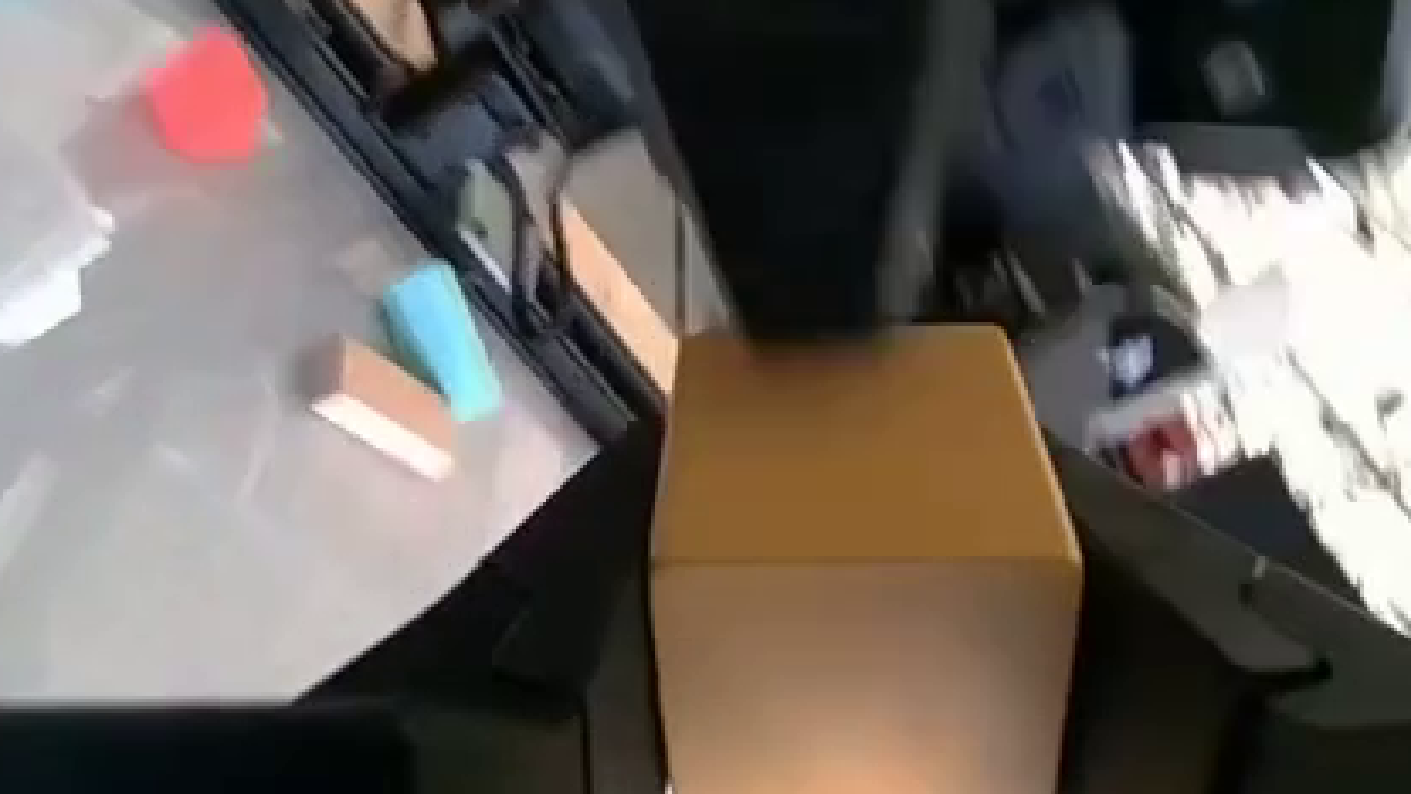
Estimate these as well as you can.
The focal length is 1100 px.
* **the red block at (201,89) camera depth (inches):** 15
